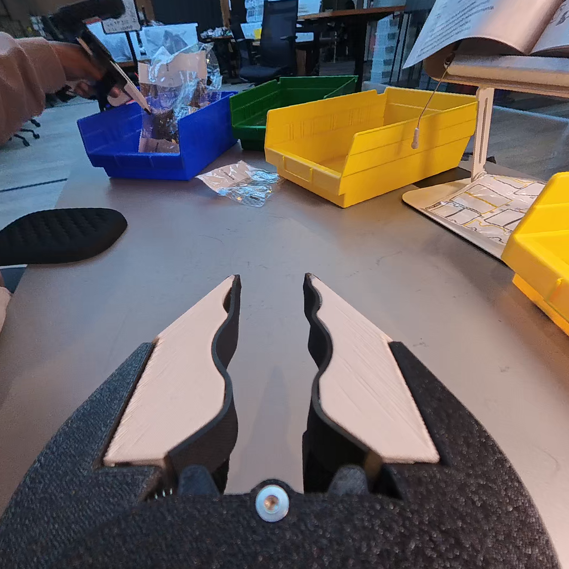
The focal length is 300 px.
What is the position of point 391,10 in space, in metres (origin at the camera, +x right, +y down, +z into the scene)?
(0.927, -2.373, 2.893)

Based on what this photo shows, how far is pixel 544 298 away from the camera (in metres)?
0.251

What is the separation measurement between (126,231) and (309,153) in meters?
0.363

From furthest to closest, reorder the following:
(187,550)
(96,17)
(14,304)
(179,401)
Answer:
(96,17) → (14,304) → (179,401) → (187,550)

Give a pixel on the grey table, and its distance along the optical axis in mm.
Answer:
(266,245), 393 mm

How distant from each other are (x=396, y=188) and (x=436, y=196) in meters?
0.065

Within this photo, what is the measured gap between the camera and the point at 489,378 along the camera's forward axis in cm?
22.6

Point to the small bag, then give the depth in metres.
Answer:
[160,132], 0.677 metres

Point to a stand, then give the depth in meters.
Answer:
(515, 71), 0.311 meters

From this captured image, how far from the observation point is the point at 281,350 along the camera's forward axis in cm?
25.6

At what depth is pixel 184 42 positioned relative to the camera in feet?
7.962

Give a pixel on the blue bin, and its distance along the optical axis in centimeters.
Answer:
[134,163], 57.4 centimeters

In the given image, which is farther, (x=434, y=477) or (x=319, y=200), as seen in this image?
(x=319, y=200)

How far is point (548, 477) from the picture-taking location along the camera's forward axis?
0.172 metres

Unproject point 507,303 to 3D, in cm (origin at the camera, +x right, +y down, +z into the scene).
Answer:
(20.8, 2.1, 28.8)

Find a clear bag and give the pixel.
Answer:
(243, 182)

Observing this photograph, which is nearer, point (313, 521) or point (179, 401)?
point (313, 521)

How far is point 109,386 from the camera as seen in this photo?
75mm

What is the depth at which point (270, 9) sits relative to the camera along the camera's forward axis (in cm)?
345.0

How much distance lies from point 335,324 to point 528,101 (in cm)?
534.5

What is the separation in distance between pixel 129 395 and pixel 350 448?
0.055 meters

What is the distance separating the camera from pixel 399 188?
50.4 cm

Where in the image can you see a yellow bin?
(363,151)
